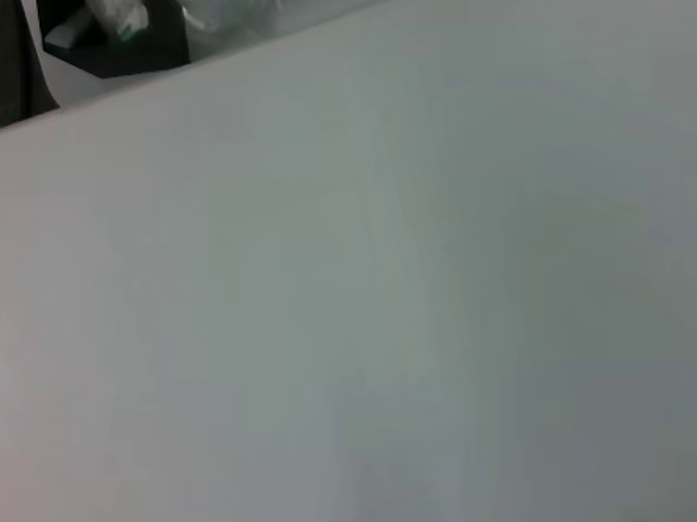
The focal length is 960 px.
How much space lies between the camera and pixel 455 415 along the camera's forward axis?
0.20 meters

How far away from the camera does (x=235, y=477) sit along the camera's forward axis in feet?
0.68

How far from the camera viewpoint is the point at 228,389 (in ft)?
0.68

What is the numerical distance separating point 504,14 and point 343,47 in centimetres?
3.4

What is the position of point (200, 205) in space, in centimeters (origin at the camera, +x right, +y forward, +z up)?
(-3.2, 20.6, 1.2)

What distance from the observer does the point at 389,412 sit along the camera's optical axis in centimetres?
20.4

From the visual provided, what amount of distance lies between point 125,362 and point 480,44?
10.2 centimetres

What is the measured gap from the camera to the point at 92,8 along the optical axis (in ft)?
2.20

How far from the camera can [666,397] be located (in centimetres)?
19.8

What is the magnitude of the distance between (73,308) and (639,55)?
0.13 meters

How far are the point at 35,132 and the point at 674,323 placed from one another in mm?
141

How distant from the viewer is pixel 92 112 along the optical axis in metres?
0.21

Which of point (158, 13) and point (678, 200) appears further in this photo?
point (158, 13)

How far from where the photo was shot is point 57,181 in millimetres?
208

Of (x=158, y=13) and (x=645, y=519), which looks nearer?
(x=645, y=519)

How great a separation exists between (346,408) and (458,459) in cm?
2.6

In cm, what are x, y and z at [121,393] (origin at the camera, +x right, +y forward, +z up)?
(-4.9, 20.9, -2.9)

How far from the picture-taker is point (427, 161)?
0.659ft

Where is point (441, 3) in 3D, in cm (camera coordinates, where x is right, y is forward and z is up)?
(1.9, 19.9, 5.3)

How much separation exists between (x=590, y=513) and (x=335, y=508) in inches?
2.09

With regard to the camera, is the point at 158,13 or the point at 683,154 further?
the point at 158,13
